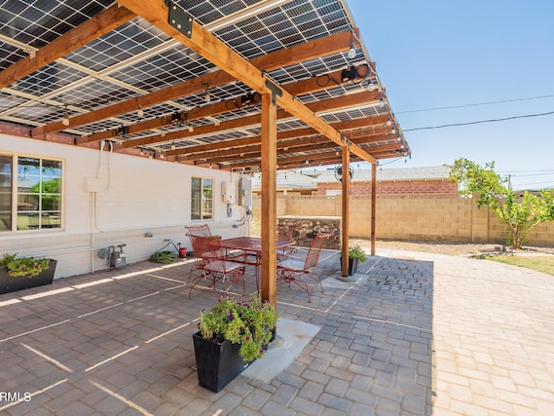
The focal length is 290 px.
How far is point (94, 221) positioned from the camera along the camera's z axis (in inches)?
228

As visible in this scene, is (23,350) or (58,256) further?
(58,256)

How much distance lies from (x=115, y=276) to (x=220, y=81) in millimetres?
4433

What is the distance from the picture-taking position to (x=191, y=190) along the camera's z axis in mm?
8274

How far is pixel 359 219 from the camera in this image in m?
11.4

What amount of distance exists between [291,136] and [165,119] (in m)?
2.23

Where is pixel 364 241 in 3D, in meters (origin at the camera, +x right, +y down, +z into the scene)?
(3.27, 1.23, 10.73)

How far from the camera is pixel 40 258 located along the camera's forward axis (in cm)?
487

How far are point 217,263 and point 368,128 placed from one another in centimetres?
352

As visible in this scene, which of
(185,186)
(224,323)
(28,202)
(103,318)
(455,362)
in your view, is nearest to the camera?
(224,323)

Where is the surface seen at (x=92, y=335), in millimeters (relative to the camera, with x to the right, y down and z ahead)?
(-1961, 1350, 2995)

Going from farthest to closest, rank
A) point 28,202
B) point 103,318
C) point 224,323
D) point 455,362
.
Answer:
point 28,202 → point 103,318 → point 455,362 → point 224,323

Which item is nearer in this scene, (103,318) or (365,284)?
(103,318)

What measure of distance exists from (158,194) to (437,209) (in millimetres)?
9247

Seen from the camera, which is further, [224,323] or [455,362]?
[455,362]

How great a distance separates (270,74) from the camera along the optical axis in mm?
2973

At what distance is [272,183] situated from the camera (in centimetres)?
288

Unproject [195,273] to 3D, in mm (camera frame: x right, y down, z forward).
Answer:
(-1667, 1325, 5783)

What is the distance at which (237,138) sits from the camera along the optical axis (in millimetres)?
6041

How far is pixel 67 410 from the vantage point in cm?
187

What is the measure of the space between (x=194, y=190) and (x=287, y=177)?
1159 cm

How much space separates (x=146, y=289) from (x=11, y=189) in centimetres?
287

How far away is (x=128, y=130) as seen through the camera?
193 inches
